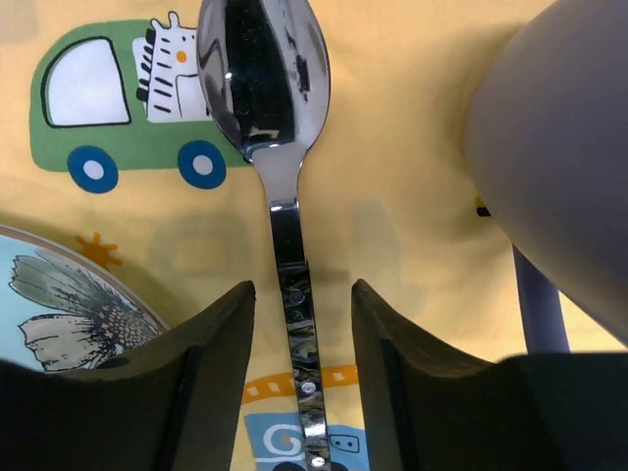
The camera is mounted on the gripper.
Query: Give the 3D distance separating the spot at pixel <254, 437> and the spot at pixel <215, 365>.
Result: Around 122 mm.
Query: Give the 3D distance separating the spot at pixel <66, 316> and the spot at pixel <411, 48>.
Result: Around 172 mm.
Query: Give the 3D distance separating the spot at pixel <78, 197> and the spot at pixel <126, 239>.
Result: Around 24 mm.
Query: How far from the camera would you say the spot at pixel <405, 78> is?
Result: I'd estimate 137 mm.
Query: Tell me how much more distant the spot at pixel <254, 437> is than the spot at pixel <215, 365>.
Result: That's about 100 mm.
